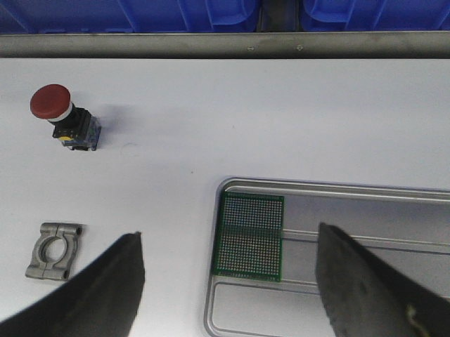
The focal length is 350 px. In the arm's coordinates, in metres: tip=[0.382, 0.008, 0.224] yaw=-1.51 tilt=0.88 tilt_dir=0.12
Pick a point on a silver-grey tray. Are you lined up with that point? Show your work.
Silver-grey tray: at (402, 224)
Spot straight below the gripper: (250, 316)
Gap right in the image ≈ 0.140 m
Gap up in the image ≈ 0.073 m
Image right, in the arm's axes = (cos(yaw), sin(yaw)) = (cos(-1.51), sin(-1.51)) = (0.061, -0.998)
Image up, in the arm's axes = (-sin(yaw), cos(yaw)) = (0.998, 0.061)
Move = gap right × image right + gap up × image up = 0.140 × (0.061, -0.998) + 0.073 × (0.998, 0.061) = (0.081, -0.135) m
New position = tip + move = (0.382, 0.008) + (0.081, -0.135) = (0.463, -0.127) m
Length of the move = √(0.081² + (-0.135)²) = 0.157 m
Lined up (within 0.02 m)? 0.157 ≥ 0.02, so no
